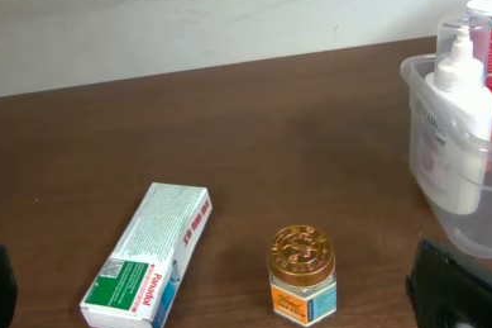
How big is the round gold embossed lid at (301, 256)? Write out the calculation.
Physical span ≈ 3.8 cm
Edges: (268, 256), (334, 256)
Apparent span = 334 − 268 = 66 px
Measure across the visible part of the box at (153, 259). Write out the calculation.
Physical span ≈ 5.2 cm
Edges: (117, 244), (184, 272)
Apparent span = √((184 − 117)² + (272 − 244)²) = 73 px
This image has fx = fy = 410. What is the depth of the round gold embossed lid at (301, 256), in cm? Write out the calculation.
Distance = focal length × physical span ÷ apparent span = 410 × 3.8 ÷ 66 = 23.6 cm
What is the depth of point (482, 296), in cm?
7.0
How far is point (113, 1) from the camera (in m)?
0.59
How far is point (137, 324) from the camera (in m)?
0.26
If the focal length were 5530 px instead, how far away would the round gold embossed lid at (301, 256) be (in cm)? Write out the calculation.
Distance = focal length × physical span ÷ apparent span = 5530 × 3.8 ÷ 66 = 318.4 cm
